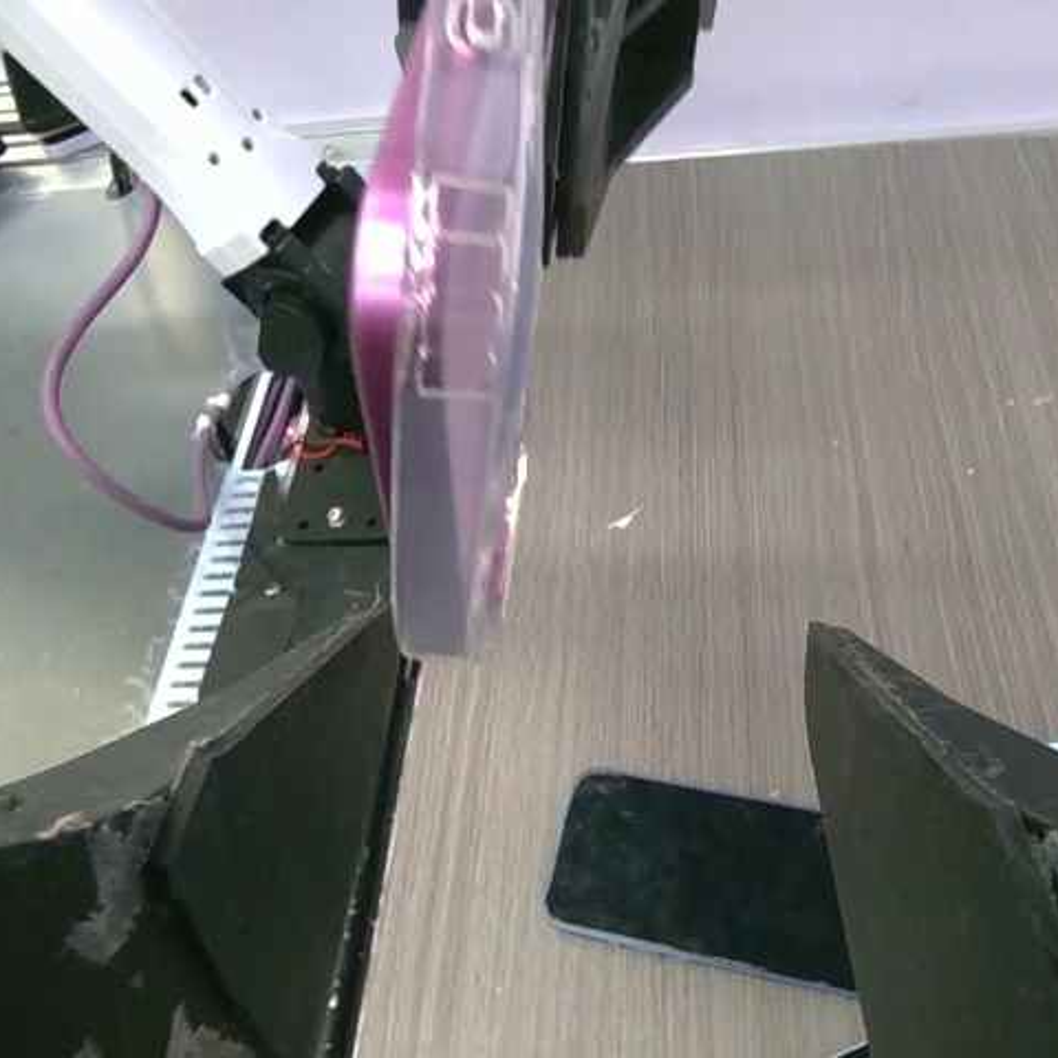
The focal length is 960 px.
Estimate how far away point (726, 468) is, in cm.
53.1
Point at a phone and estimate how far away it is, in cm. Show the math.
Position in the image: (688, 880)
Edge pixels: (696, 960), (731, 796)
Apparent size = sqrt((731 - 696)**2 + (960 - 796)**2) = 168 px
Actual size ~ 6.9 cm
Depth = focal length * actual size / apparent size = 960 * 6.9 / 168 = 39.4 cm
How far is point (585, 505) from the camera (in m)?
0.529
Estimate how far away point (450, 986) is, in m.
0.399
